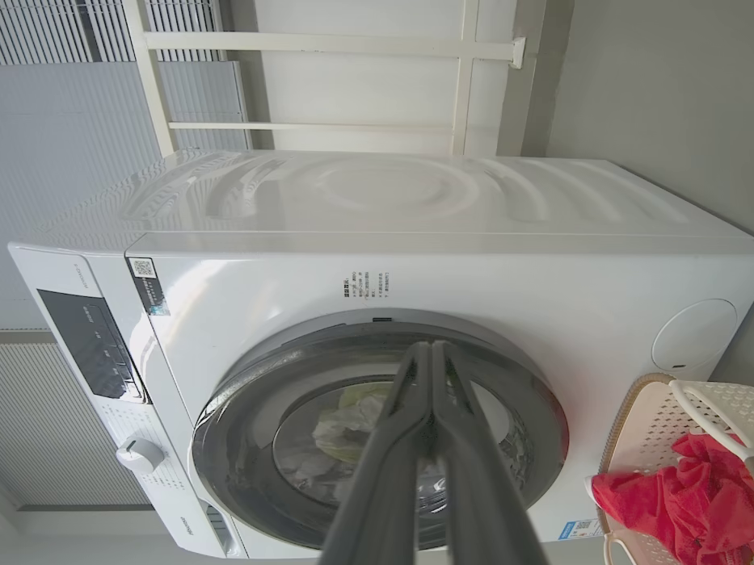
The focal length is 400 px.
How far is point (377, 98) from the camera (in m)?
1.004
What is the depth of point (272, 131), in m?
1.033
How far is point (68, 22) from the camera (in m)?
0.862
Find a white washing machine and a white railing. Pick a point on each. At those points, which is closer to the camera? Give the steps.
White washing machine: pixel (242, 283), depth ≈ 37.4 cm
White railing: pixel (464, 49), depth ≈ 92.4 cm
Comparison: 37.4 < 92.4
Closer to the camera: white washing machine
